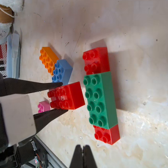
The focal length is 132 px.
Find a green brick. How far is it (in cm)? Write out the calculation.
Pixel: (101, 100)
Endpoints: (87, 103), (114, 99)
Size in the image = sqrt((114 - 87)^2 + (103 - 99)^2) = 27 px
True size: about 3.5 cm
Depth = focal length * true size / size in the image = 132 * 3.5 / 27 = 17.1 cm
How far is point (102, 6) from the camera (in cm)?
18.7
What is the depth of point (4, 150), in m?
0.153
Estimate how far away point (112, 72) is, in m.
0.188
